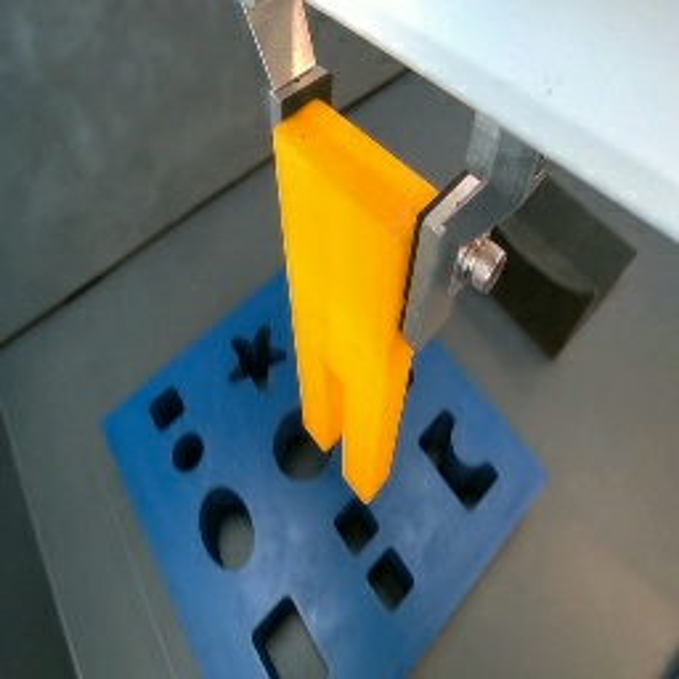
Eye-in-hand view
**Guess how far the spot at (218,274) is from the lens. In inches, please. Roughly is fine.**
Approximately 17 in

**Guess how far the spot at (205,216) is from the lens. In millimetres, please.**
Approximately 454 mm

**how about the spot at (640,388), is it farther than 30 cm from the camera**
Yes

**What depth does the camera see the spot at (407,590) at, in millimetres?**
Approximately 286 mm

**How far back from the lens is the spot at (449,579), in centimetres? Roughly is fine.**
Approximately 26 cm

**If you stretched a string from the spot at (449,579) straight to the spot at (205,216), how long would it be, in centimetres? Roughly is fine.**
Approximately 36 cm

